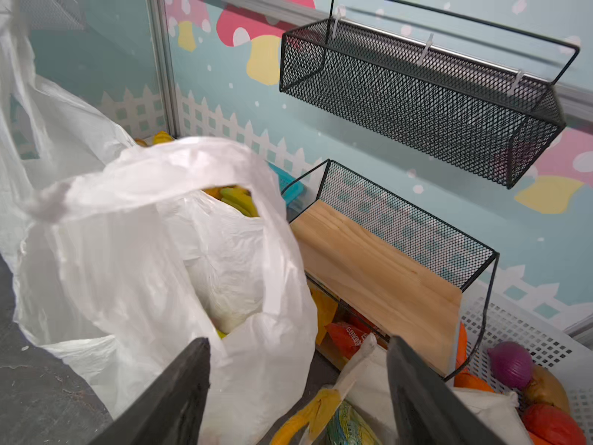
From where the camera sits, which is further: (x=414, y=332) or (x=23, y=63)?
(x=414, y=332)

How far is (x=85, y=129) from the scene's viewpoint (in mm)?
225

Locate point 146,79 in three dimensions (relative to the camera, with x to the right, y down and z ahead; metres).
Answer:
(-0.460, -0.409, 0.750)

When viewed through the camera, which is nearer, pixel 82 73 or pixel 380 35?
pixel 380 35

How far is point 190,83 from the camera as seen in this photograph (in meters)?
0.762

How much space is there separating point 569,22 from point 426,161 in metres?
0.251

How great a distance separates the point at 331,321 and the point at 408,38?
0.477 metres

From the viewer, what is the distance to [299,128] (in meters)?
0.635

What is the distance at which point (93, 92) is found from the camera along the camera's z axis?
657 millimetres

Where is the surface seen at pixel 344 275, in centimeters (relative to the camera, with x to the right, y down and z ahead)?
(7.3, 7.5, 38.3)

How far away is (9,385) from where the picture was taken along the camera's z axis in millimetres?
359

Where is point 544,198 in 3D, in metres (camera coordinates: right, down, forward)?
(0.436, -0.040, 0.433)

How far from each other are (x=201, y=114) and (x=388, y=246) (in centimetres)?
69.6

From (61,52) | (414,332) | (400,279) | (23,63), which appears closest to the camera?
(23,63)

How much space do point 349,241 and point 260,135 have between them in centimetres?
43.2

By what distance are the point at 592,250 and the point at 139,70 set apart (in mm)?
1121

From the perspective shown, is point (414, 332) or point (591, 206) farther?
point (591, 206)

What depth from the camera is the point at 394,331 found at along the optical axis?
0.335 meters

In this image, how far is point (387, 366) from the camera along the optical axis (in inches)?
3.64

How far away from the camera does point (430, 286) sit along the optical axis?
40.0 centimetres

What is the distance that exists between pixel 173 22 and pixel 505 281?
1039mm

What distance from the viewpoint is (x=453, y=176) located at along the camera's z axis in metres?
0.495

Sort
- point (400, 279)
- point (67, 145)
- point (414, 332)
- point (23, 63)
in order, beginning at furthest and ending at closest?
point (400, 279)
point (414, 332)
point (67, 145)
point (23, 63)
